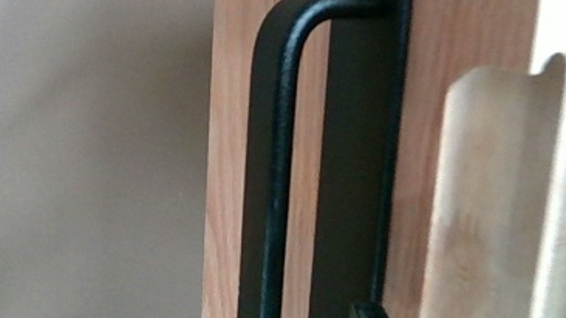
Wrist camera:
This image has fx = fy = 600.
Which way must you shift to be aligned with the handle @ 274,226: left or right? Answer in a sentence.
To bring the tool in line with the handle @ 274,226, nudge it right.
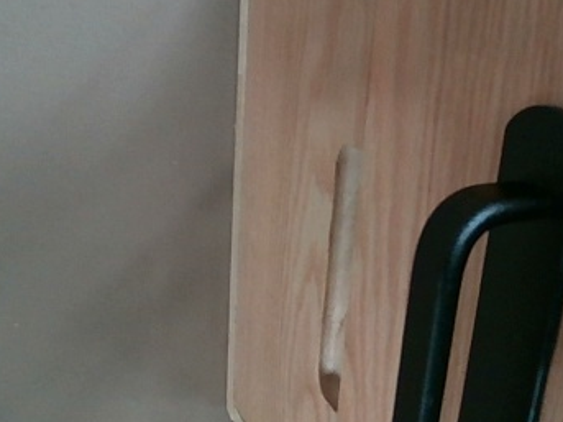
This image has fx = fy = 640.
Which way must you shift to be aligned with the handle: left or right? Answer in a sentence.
To bring the tool in line with the handle, nudge it right.
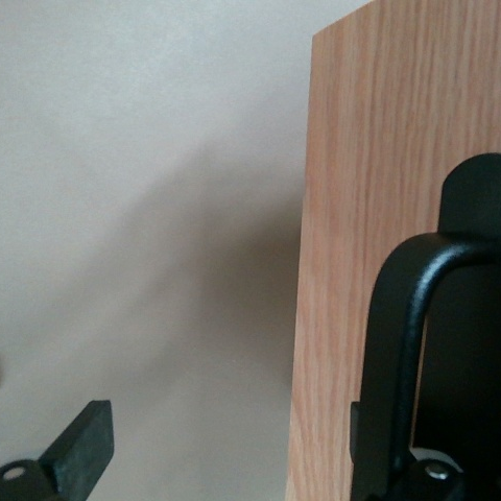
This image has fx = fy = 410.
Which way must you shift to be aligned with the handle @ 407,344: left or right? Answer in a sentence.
To bring the tool in line with the handle @ 407,344, nudge it right.
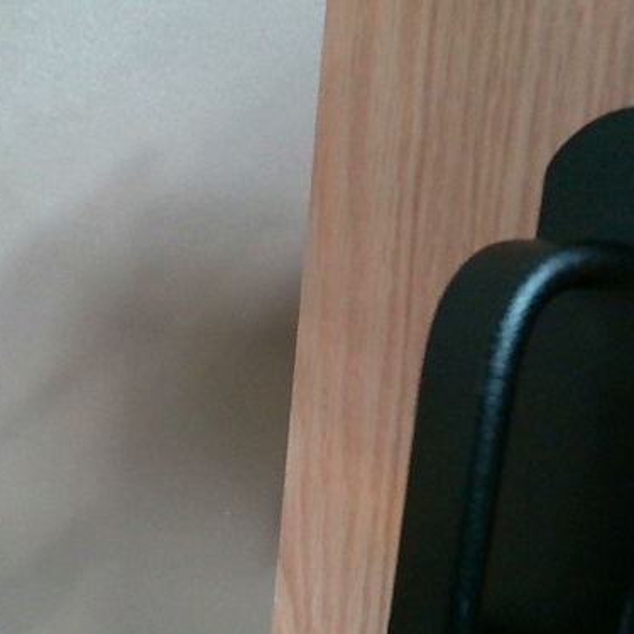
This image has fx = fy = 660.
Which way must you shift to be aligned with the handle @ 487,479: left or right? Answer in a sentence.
To bring the tool in line with the handle @ 487,479, nudge it right.
